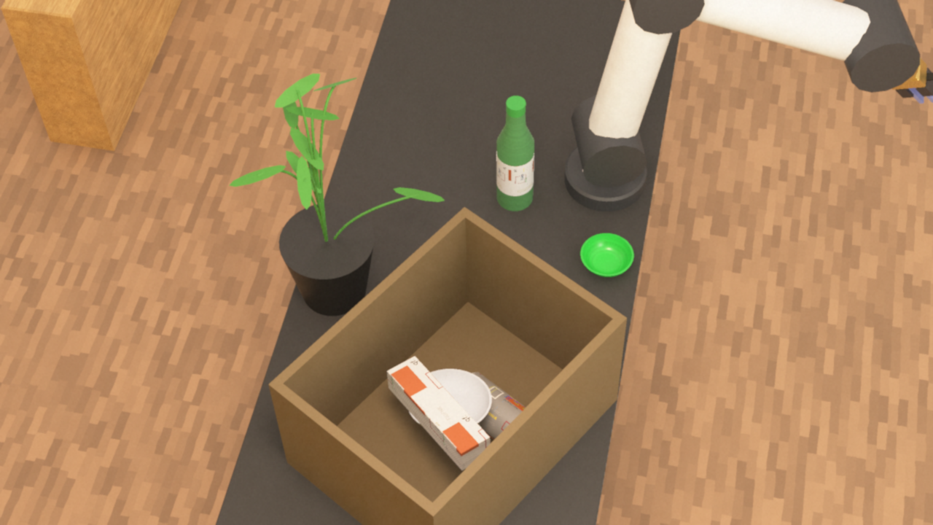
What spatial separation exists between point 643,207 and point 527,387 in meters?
0.398

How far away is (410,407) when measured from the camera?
2.123 meters

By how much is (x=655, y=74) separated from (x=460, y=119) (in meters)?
0.442

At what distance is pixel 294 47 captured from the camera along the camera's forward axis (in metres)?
3.629

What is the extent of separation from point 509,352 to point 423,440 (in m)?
0.199

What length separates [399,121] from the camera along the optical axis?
2589mm

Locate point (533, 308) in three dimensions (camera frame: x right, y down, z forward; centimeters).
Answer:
(10.0, 6.7, 222.0)

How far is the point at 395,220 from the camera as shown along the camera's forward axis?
8.079 feet

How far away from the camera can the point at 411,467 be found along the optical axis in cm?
219.1

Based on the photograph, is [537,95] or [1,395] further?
[1,395]

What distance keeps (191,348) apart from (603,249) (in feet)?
3.557

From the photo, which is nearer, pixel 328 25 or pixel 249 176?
pixel 249 176

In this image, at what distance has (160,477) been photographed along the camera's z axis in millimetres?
2949

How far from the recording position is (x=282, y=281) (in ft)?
10.564

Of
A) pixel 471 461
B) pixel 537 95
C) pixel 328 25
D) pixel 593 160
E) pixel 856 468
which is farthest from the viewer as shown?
pixel 328 25

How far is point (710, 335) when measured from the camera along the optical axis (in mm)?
3120

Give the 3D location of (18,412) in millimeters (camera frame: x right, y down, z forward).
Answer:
(-908, 304, 3041)
